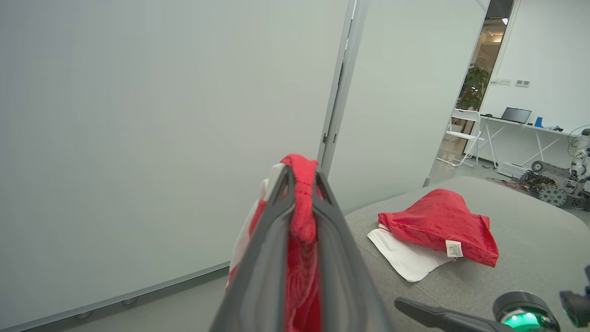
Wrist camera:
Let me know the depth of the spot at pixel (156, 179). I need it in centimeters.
about 50.0 cm
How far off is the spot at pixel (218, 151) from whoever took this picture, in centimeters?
about 56.9 cm
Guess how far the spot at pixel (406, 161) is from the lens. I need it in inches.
about 48.0 in
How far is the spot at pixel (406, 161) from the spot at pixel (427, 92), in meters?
about 0.363 m
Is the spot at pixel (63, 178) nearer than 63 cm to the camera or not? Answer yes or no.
yes
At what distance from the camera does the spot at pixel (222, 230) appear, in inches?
about 26.0 in
